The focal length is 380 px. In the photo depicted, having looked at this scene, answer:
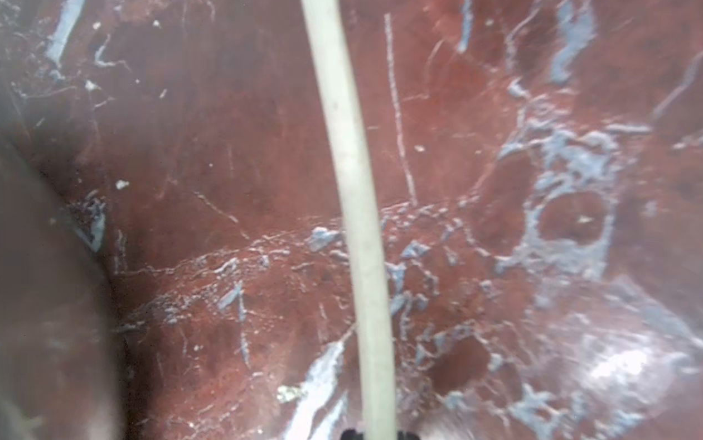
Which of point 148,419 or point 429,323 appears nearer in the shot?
point 429,323

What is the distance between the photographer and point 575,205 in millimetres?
111

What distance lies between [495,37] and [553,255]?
67 millimetres

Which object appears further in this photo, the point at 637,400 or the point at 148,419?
the point at 148,419

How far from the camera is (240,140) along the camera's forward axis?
0.474 ft

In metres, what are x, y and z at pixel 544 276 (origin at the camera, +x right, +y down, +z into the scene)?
(0.061, 0.017, 0.113)

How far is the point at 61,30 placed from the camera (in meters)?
0.170

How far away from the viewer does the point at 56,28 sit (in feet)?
0.561

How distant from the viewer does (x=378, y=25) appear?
0.131m

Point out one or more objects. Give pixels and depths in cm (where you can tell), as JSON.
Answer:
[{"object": "spoon", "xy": [348, 140]}, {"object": "marble table", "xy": [672, 198], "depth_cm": 10.3}]

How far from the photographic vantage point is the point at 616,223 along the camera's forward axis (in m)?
0.107

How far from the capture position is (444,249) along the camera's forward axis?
4.80 inches

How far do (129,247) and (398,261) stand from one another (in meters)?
0.108

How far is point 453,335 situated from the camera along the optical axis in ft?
0.395

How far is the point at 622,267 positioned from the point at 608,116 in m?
0.043

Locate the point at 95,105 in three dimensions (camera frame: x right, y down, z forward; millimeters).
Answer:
(-102, -43, 164)

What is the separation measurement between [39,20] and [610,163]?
227 millimetres
